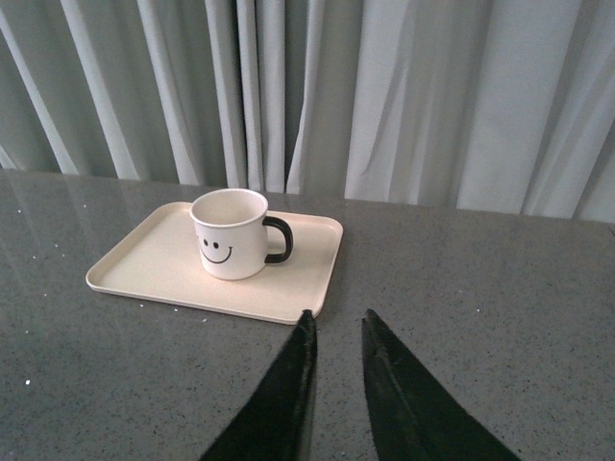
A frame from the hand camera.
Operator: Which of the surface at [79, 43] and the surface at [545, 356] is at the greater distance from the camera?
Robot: the surface at [79, 43]
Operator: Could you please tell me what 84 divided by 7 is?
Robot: 84 divided by 7 is 12.
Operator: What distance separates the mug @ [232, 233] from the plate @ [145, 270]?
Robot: ~6.1 inches
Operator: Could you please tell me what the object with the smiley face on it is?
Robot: It is a mug.
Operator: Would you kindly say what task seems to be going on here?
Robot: The gripper seems to be picking up a mug from a tray or placing it there, though it isn't touching the mug at the moment.
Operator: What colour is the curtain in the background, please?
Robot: The curtain is light grey.
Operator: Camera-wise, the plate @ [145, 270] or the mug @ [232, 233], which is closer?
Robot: the mug
